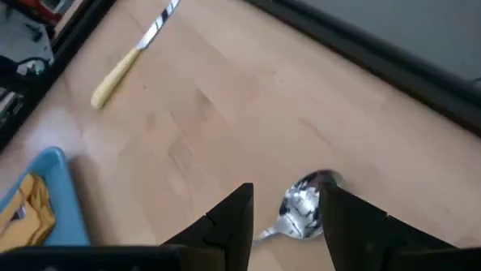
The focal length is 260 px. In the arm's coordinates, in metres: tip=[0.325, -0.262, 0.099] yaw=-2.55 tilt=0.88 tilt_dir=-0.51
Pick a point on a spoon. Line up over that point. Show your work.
Spoon: at (297, 223)
Spot straight below the gripper: (339, 219)
Offset right in the picture ≈ -0.027 m
Offset up in the picture ≈ -0.003 m
Picture right, in the arm's axes = (cos(yaw), sin(yaw)) = (cos(-2.55), sin(-2.55)) = (-0.830, -0.558)
Picture up, in the arm's axes = (-sin(yaw), cos(yaw)) = (0.558, -0.830)
Move = offset right × picture right + offset up × picture up = -0.027 × (-0.830, -0.558) + (-0.003) × (0.558, -0.830) = (0.021, 0.018) m
New position = tip + move = (0.325, -0.262) + (0.021, 0.018) = (0.346, -0.244) m
Length of the move = √(0.021² + 0.018²) = 0.028 m
Lined up to begin with (within 0.02 m)? 0.028 ≥ 0.02, so no
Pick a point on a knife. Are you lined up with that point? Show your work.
Knife: at (103, 92)
Spot straight below the gripper: (339, 219)
Offset right in the picture ≈ -0.328 m
Offset up in the picture ≈ 0.204 m
Picture right, in the arm's axes = (cos(yaw), sin(yaw)) = (cos(-2.55), sin(-2.55)) = (-0.830, -0.558)
Picture up, in the arm's axes = (-sin(yaw), cos(yaw)) = (0.558, -0.830)
Move = offset right × picture right + offset up × picture up = -0.328 × (-0.830, -0.558) + 0.204 × (0.558, -0.830) = (0.386, 0.014) m
New position = tip + move = (0.325, -0.262) + (0.386, 0.014) = (0.711, -0.248) m
Length of the move = √(0.386² + 0.014²) = 0.386 m
Lined up (within 0.02 m)? 0.386 ≥ 0.02, so no
